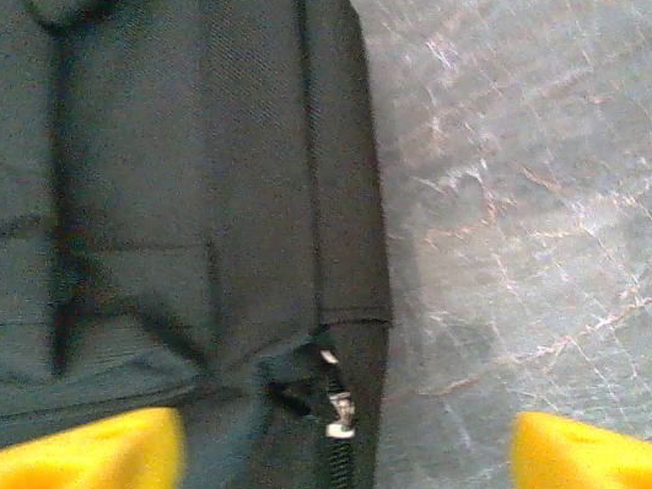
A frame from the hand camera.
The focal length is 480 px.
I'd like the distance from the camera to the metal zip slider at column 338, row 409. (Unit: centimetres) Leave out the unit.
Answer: 13.3
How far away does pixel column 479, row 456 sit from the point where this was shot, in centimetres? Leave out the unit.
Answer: 20.6
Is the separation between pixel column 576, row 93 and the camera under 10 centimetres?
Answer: No.
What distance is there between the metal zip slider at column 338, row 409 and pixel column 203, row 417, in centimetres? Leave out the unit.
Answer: 4.3
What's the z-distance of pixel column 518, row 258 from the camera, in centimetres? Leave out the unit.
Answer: 21.8
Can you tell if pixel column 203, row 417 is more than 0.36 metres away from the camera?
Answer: No.
